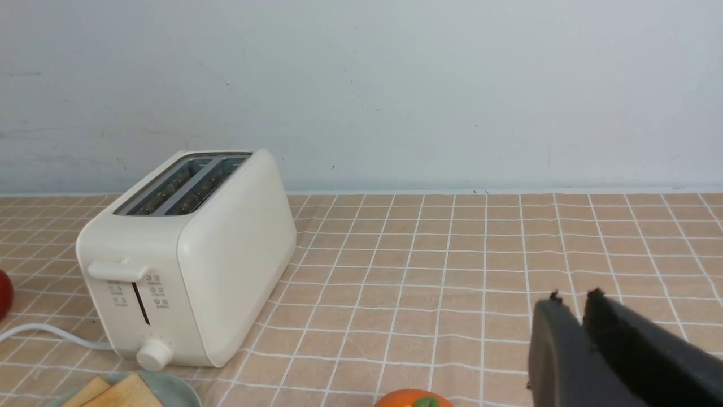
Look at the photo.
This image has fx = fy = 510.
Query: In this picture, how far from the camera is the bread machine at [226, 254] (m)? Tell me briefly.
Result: 0.496 m, roughly.
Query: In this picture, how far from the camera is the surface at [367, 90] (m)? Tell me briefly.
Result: 0.762 m, roughly.
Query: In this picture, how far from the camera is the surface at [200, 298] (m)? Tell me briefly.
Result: 0.470 m, roughly.
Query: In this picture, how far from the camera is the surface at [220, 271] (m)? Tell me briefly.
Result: 0.488 m, roughly.
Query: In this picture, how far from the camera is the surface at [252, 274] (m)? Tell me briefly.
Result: 0.549 m, roughly.
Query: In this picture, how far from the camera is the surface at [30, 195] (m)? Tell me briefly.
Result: 1.030 m, roughly.
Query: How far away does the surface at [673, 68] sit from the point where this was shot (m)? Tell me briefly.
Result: Its depth is about 0.656 m.
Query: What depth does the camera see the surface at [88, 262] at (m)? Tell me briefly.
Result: 0.465 m.
